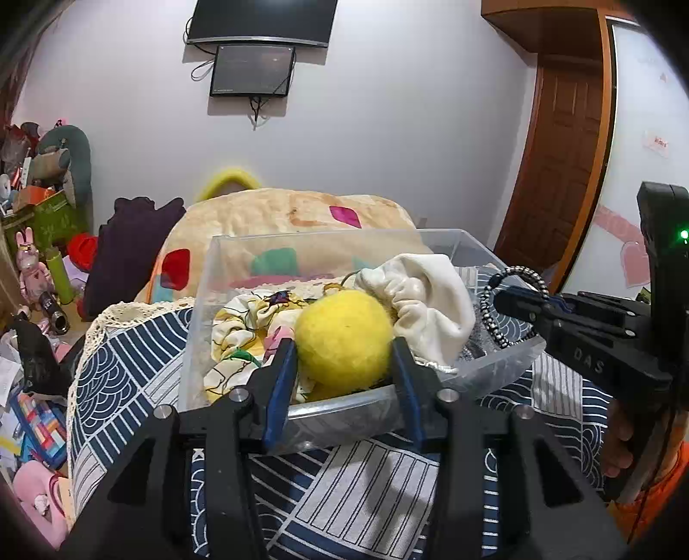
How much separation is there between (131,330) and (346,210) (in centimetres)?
63.5

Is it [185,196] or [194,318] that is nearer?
[194,318]

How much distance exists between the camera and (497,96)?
1419mm

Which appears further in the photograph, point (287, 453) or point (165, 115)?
point (165, 115)

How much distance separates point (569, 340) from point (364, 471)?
140 mm

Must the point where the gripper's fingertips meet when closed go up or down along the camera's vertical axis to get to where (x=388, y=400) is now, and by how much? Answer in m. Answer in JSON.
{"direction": "down", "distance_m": 0.020}

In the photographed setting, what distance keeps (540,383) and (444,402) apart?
8.04 inches

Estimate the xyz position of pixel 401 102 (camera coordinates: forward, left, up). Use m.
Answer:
(1.302, -0.334, 1.054)

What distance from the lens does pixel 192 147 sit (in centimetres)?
108.6

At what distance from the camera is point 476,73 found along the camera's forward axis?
1278mm

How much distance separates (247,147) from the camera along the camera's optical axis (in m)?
1.203

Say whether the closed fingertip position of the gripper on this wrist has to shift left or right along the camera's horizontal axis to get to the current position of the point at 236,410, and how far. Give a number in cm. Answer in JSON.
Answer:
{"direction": "left", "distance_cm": 3.2}

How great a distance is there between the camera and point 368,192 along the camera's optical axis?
1590mm

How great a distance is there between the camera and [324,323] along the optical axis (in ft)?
0.362

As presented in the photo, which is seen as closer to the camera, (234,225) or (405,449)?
(405,449)

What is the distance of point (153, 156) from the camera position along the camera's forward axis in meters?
1.017

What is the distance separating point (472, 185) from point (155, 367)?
2.166m

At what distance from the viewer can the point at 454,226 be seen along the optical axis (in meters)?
1.991

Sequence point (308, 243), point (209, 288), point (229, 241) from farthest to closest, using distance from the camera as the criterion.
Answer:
point (308, 243), point (229, 241), point (209, 288)

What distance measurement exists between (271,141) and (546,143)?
2.030 meters

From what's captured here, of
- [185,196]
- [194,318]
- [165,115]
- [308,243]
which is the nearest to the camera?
[194,318]

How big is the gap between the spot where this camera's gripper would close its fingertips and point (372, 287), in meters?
0.044

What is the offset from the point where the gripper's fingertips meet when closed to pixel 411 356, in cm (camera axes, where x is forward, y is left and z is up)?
(-3.1, -2.7, 0.4)

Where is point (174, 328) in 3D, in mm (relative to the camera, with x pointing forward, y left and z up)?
(209, 161, -47)

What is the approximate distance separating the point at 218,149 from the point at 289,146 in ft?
1.265

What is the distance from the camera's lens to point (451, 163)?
164.9 centimetres

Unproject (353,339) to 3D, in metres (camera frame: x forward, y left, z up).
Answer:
(0.108, -0.004, -0.025)
